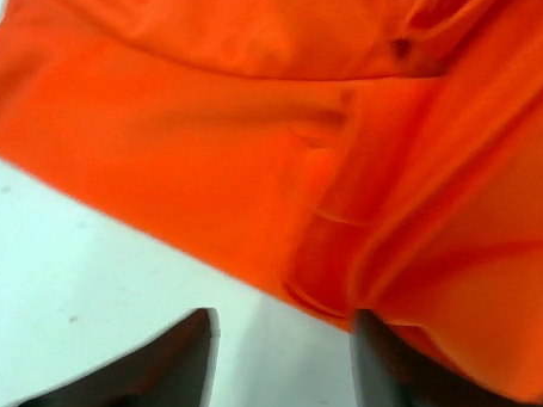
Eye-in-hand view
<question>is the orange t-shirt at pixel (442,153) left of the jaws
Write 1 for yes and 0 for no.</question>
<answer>0</answer>
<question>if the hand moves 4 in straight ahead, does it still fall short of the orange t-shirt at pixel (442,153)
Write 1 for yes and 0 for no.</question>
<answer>0</answer>
